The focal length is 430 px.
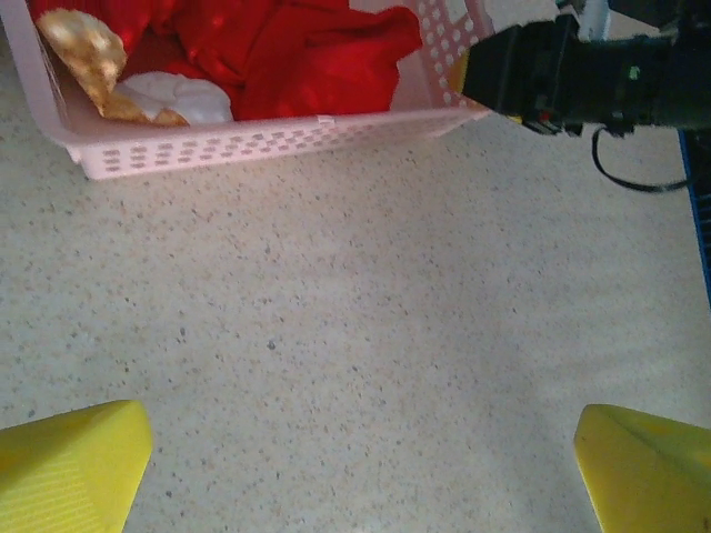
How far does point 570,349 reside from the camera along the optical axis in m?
0.471

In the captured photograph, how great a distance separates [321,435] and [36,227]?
24.2 centimetres

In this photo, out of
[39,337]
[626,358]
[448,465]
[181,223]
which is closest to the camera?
[39,337]

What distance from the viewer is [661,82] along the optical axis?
0.861 ft

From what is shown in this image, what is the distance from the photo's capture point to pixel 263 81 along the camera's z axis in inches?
12.01

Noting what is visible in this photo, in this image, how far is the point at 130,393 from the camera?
0.278 meters

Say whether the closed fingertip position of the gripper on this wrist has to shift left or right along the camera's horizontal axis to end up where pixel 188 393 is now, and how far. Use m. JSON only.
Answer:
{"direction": "left", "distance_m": 0.115}

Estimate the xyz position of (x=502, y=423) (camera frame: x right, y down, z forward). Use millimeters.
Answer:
(141, 152, 413)

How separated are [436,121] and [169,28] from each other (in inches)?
8.26

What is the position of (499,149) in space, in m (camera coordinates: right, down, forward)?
(0.155, -0.126, 0.465)

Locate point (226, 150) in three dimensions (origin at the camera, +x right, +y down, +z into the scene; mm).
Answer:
(-89, -79, 296)

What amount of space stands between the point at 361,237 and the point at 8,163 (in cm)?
24.9

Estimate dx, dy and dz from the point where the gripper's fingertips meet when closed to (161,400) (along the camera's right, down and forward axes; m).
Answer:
(-0.130, 0.055, 0.193)

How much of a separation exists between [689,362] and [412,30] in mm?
561

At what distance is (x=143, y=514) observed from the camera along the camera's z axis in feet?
0.892

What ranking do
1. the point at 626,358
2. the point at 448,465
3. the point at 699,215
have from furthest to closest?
1. the point at 699,215
2. the point at 626,358
3. the point at 448,465

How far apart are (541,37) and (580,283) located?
300 mm

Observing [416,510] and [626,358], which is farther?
[626,358]

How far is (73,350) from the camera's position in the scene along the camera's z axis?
26.8 cm

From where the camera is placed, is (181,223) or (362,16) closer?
(181,223)

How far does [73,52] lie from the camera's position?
0.782 feet

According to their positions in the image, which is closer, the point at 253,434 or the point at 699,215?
the point at 253,434

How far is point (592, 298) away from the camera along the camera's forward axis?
50.1 centimetres

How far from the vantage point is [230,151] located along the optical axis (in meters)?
0.301

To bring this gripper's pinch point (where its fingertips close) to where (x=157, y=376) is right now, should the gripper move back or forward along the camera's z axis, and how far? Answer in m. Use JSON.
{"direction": "forward", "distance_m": 0.193}

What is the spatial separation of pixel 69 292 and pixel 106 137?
10.8 centimetres

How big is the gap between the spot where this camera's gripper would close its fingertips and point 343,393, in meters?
0.260
